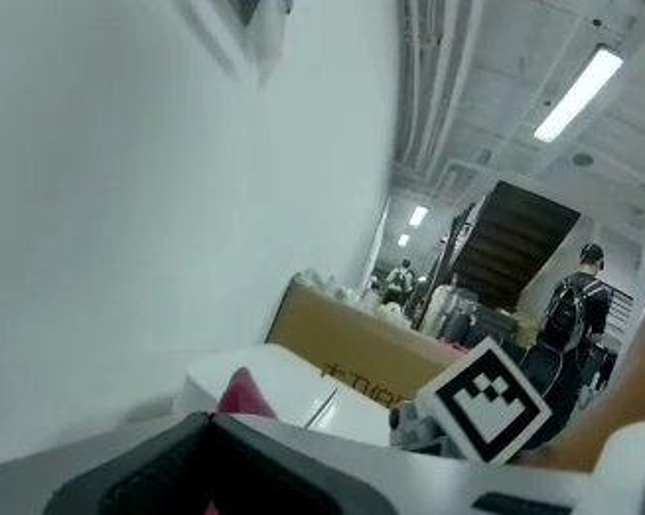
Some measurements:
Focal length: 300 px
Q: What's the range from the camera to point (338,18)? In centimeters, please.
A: 72.3 centimeters
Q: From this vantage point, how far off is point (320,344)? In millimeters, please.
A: 976 millimeters
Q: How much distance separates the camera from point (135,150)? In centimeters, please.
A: 27.3 centimeters
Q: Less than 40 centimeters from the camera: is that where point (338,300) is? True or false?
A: False
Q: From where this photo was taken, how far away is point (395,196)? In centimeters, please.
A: 490.2 centimeters
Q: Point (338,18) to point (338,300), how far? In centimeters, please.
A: 83.1 centimeters
